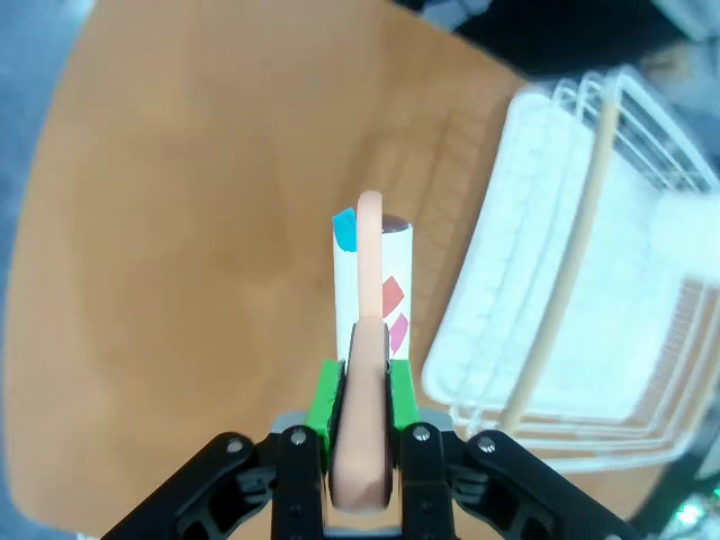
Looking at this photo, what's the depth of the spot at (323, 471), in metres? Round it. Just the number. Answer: 0.11
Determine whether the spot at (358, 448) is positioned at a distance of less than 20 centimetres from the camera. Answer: yes
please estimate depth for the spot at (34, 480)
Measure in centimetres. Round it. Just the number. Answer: 28
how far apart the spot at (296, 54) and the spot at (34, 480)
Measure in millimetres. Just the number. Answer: 470
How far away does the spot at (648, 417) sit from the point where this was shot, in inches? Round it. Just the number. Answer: 23
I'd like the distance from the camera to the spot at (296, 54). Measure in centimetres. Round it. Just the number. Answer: 29
